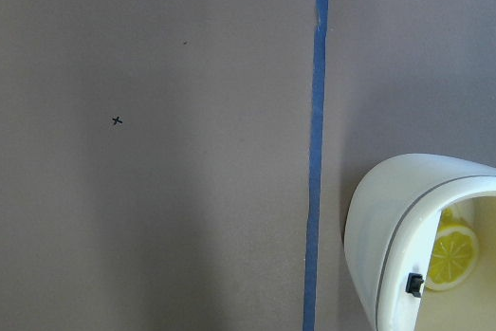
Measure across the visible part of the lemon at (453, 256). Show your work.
Real span ≈ 6.2 cm
Endpoints: (446, 289), (463, 218)
Apparent span = √((463 − 446)² + (289 − 218)²) = 73 px
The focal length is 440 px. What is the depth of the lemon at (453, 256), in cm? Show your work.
Depth = focal length × real span ÷ apparent span = 440 × 6.2 ÷ 73 = 37.4 cm
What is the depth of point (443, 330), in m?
0.351
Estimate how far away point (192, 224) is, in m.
0.378
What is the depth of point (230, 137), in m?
0.368
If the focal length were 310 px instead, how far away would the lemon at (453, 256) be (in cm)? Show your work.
Depth = focal length × real span ÷ apparent span = 310 × 6.2 ÷ 73 = 26.3 cm
